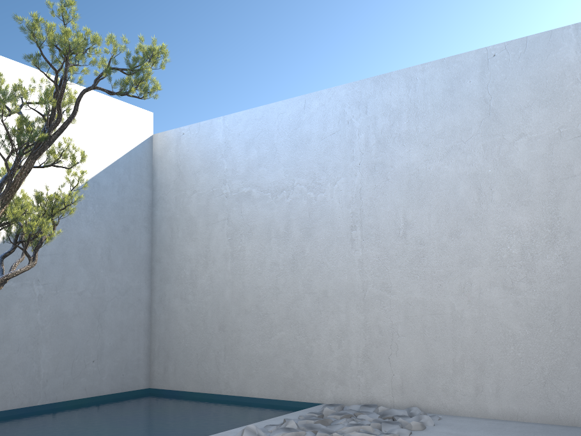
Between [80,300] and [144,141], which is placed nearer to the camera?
[80,300]

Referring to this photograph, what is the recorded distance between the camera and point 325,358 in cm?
476

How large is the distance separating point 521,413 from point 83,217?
13.7 feet

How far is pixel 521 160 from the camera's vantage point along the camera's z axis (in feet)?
13.4

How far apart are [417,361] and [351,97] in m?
2.29

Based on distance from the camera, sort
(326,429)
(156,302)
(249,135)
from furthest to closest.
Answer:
(156,302), (249,135), (326,429)

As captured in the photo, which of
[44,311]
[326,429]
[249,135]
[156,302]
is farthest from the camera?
[156,302]

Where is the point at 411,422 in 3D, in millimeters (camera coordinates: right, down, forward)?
(794, 1338, 3613)

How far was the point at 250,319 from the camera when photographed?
5.26 meters

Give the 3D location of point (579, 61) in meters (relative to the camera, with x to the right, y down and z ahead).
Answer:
(2.00, -1.08, 3.96)

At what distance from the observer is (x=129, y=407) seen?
496 centimetres

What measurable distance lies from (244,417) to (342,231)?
173 cm

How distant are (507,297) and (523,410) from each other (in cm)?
79

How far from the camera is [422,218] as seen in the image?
4.45 meters

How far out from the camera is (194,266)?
18.8 feet

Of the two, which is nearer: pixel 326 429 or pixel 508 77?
pixel 326 429

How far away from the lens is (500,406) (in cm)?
392

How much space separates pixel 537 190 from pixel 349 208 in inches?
59.2

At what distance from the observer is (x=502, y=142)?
4.18 meters

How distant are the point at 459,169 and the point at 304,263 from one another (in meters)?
1.55

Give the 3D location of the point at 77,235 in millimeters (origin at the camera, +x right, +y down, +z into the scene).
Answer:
(-2025, 168, 5388)

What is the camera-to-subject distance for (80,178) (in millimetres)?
3658

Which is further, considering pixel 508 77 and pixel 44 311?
pixel 44 311
